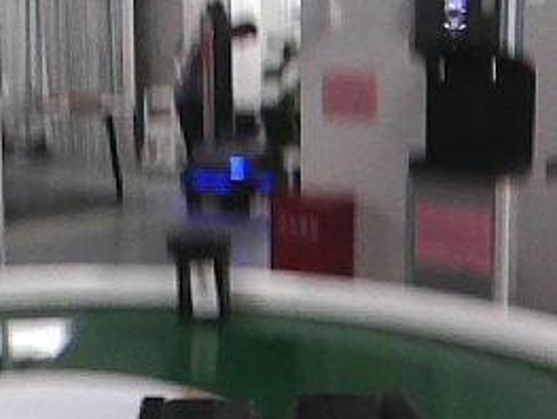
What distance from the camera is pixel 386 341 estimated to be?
147.0 cm

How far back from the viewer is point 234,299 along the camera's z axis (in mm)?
1661

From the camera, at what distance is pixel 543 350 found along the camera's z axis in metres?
1.389

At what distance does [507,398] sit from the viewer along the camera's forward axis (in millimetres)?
1246

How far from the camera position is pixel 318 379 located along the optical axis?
1.317m

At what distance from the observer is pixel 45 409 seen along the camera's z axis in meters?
1.187
